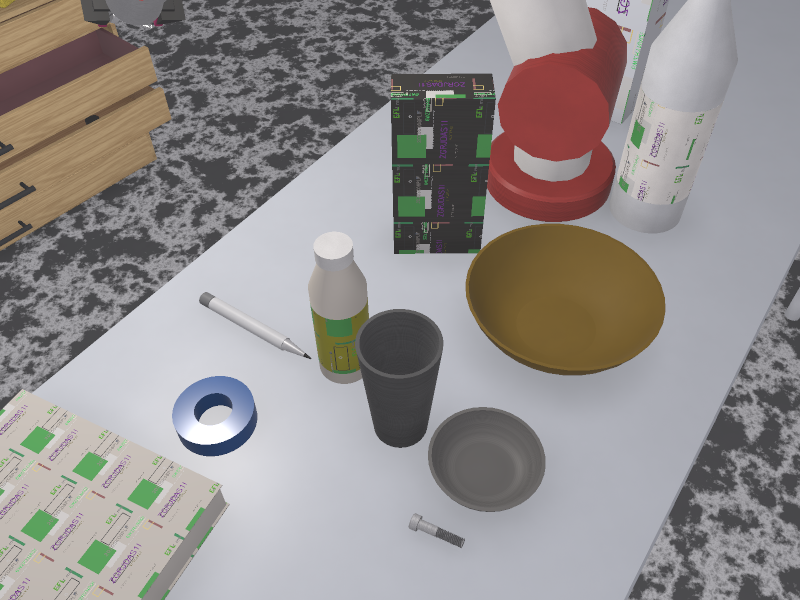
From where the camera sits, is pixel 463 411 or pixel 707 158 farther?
pixel 707 158

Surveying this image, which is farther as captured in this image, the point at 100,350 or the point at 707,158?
the point at 707,158

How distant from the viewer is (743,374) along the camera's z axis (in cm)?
140.8

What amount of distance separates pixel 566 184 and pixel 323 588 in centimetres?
47.2

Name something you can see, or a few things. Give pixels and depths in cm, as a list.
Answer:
- box (440, 160): 67.9 cm
- bowl (486, 459): 60.7 cm

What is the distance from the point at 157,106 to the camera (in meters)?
1.595

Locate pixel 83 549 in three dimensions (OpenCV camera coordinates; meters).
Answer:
(-0.225, 0.177, 0.531)

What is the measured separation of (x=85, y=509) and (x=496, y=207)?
1.639 feet

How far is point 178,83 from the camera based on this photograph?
2.081 meters

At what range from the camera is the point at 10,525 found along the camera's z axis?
0.543 m

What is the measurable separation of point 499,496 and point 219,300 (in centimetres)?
32.0

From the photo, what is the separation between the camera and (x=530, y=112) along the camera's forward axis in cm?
71.8

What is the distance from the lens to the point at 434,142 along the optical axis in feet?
2.178

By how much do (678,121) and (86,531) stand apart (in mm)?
601

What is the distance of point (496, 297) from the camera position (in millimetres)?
708

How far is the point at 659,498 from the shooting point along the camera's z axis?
1.927ft

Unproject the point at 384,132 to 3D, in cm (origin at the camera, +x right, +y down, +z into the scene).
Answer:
(-1.9, -20.4, 90.8)

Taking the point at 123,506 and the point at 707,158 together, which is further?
the point at 707,158
